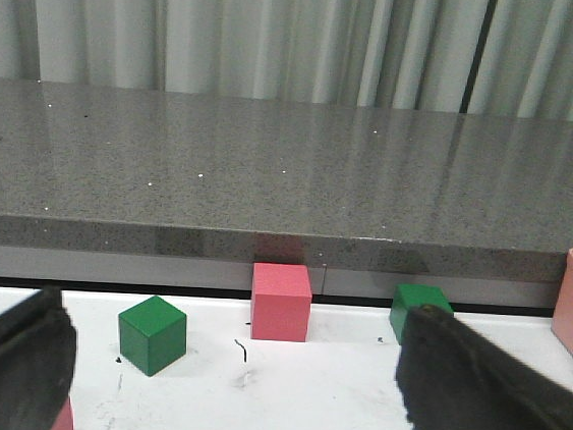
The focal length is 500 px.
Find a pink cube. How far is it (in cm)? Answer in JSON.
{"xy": [282, 294], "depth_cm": 51.2}
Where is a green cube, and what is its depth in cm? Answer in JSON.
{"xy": [151, 326], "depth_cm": 47.2}
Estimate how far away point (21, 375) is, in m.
0.081
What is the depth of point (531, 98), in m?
1.127
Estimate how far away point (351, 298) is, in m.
0.607
